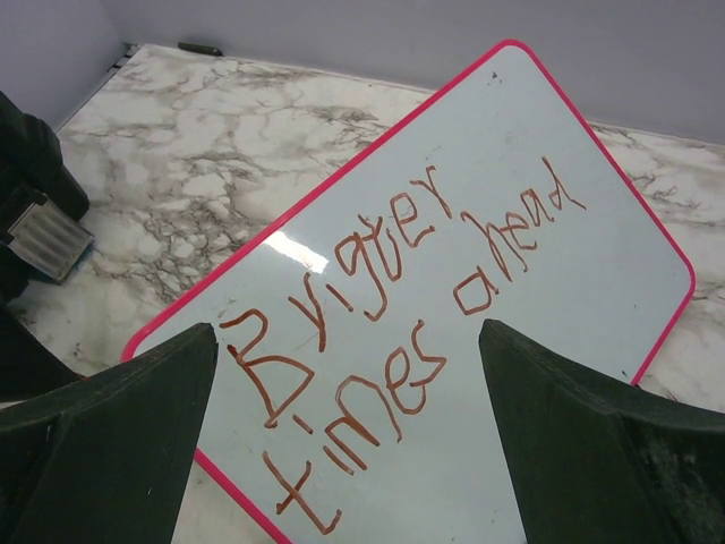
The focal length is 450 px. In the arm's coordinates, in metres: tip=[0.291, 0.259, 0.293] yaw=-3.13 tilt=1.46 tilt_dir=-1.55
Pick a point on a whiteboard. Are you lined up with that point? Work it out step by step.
Whiteboard: at (348, 431)
Spot straight below the gripper: (375, 448)
Offset right in the image ≈ -0.017 m
Offset up in the image ≈ 0.009 m
Image right, in the arm's axes = (cos(yaw), sin(yaw)) = (cos(-3.13), sin(-3.13)) = (-1.000, -0.012)
Image up, in the arm's axes = (-sin(yaw), cos(yaw)) = (0.012, -1.000)
Move = offset right * image right + offset up * image up = -0.017 * (-1.000, -0.012) + 0.009 * (0.012, -1.000) = (0.017, -0.009) m
New position = tip + move = (0.291, 0.259) + (0.017, -0.009) = (0.308, 0.250) m
Distance to move = sqrt(0.017^2 + (-0.009)^2) = 0.019 m
Lined up (within 0.02 m)? 0.019 < 0.02, so yes
